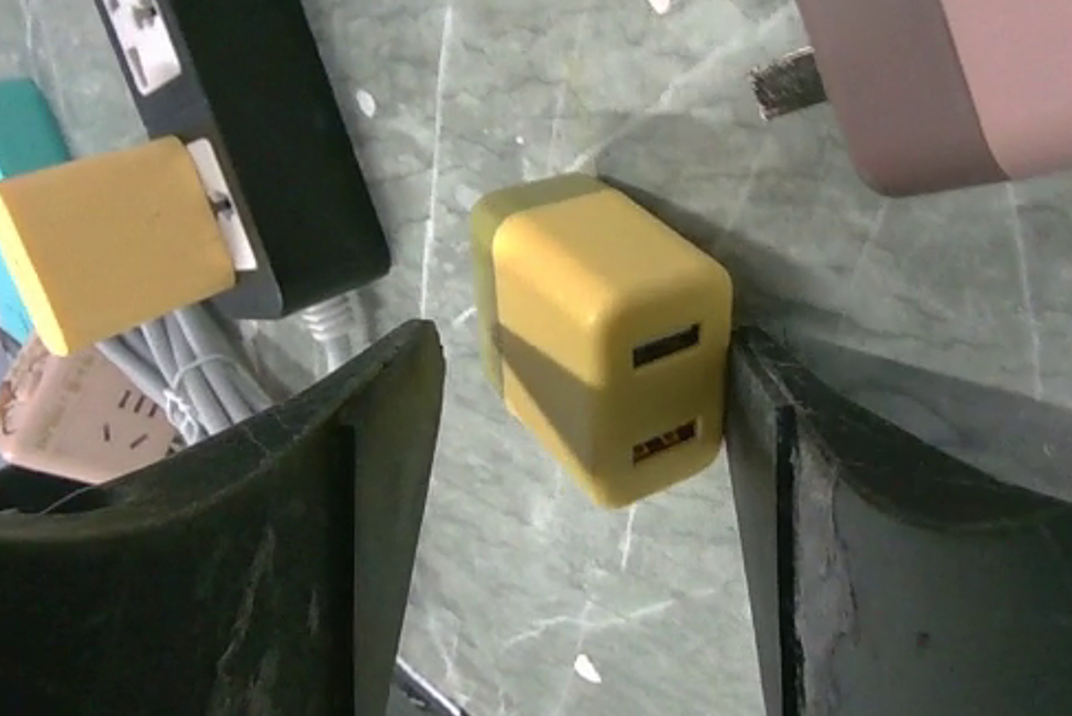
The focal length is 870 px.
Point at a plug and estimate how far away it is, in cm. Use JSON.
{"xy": [604, 311], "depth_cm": 12.1}
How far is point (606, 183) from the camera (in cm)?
16.2
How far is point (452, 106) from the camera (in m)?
0.186
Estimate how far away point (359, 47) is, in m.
0.203
